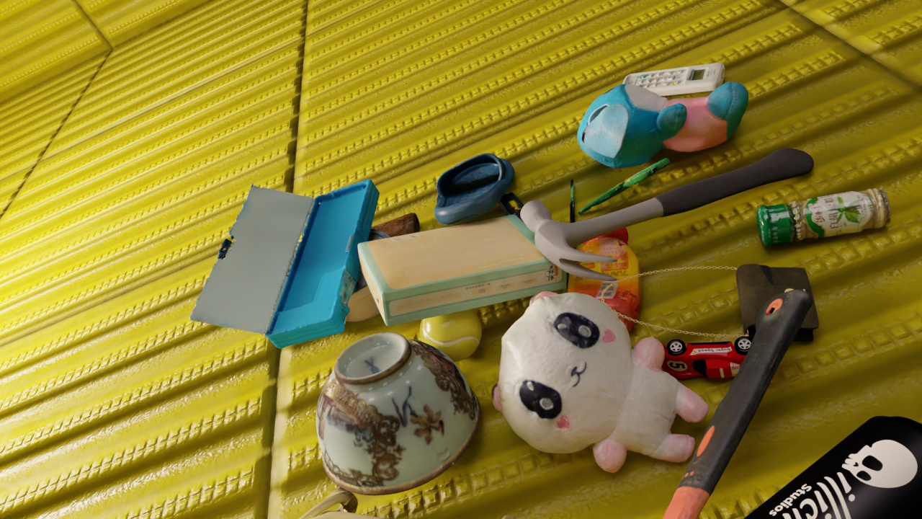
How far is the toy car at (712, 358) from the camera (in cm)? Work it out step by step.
Opposite edges: (664, 359), (746, 355)
True size ≈ 7.0 cm
Size in the image = √((746 − 664)² + (359 − 355)²) = 82 px
Focal length ≈ 660 px
Depth = focal length × true size / size in the image = 660 × 7.0 / 82 = 56.3 cm
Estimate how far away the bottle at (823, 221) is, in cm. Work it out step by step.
Opposite edges: (756, 226), (890, 206)
True size ≈ 12.8 cm
Size in the image = √((890 − 756)² + (226 − 206)²) = 135 px
Depth = focal length × true size / size in the image = 660 × 12.8 / 135 = 62.6 cm
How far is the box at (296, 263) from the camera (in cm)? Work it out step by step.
Opposite edges: (332, 191), (281, 348)
True size ≈ 19.9 cm
Size in the image = √((332 − 281)² + (348 − 191)²) = 165 px
Depth = focal length × true size / size in the image = 660 × 19.9 / 165 = 79.6 cm
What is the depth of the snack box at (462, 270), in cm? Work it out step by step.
Opposite edges: (367, 286), (539, 250)
True size ≈ 19.0 cm
Size in the image = √((539 − 367)² + (286 − 250)²) = 176 px
Depth = focal length × true size / size in the image = 660 × 19.0 / 176 = 71.2 cm
